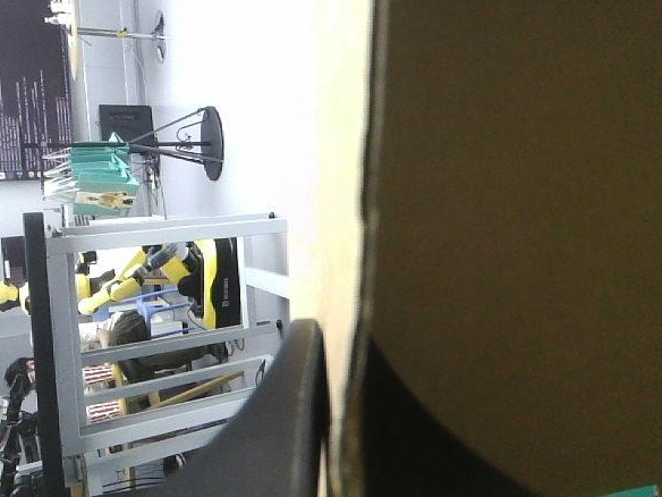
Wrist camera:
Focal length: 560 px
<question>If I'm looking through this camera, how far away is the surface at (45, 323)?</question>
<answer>1.179 m</answer>
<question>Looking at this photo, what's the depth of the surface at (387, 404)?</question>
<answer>0.083 m</answer>
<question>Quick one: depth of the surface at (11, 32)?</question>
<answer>3.339 m</answer>
